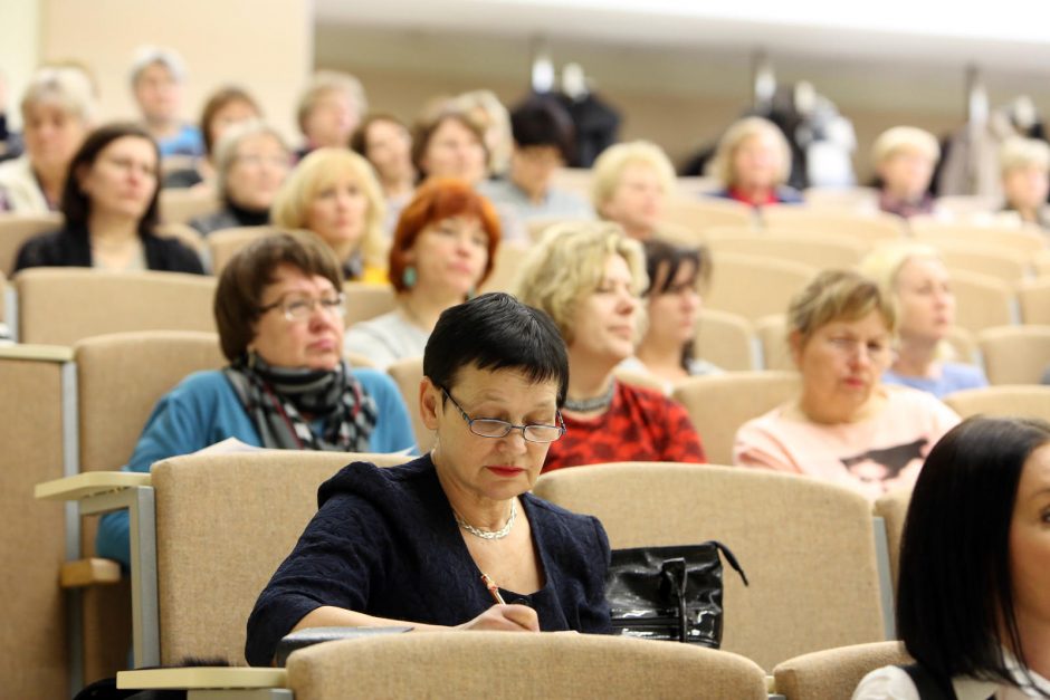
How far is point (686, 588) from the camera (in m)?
4.069
